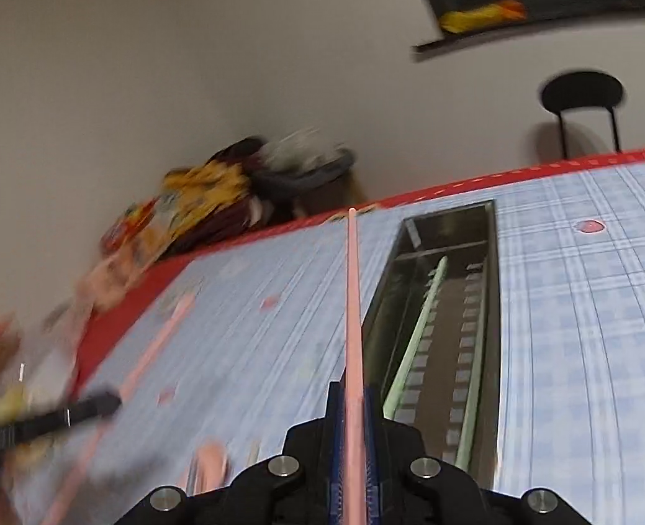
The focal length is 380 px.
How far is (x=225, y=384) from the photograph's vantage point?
34.4 centimetres

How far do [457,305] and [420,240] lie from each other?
10.2cm

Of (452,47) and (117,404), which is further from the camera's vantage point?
(452,47)

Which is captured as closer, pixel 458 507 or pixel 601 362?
pixel 458 507

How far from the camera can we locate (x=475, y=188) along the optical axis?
46.5 centimetres

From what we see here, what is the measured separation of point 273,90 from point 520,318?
1.245 m

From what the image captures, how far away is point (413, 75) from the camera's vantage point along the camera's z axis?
1081mm

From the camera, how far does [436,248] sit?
0.380m

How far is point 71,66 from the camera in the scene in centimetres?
83.2

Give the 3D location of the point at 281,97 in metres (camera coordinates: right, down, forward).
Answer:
(-0.152, -0.585, 1.267)

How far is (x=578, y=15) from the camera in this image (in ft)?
2.500

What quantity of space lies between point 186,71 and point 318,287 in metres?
1.220

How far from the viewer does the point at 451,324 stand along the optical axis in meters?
0.281

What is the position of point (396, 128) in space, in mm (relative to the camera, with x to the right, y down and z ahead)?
(237, -447, 1194)

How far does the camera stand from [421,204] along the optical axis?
0.495 meters

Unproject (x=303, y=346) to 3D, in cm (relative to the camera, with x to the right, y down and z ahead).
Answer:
(-1.7, 7.7, 34.3)

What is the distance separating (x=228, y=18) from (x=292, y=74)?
342 mm

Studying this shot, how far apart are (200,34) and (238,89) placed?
0.933 feet

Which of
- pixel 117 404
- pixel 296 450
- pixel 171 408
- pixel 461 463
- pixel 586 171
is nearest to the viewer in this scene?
pixel 296 450

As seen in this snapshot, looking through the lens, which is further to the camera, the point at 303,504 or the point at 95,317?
the point at 95,317

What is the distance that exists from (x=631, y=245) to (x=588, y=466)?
0.687ft

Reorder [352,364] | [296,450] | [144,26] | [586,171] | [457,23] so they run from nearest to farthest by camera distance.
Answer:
[296,450]
[352,364]
[586,171]
[457,23]
[144,26]

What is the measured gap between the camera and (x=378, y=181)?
1.314 m
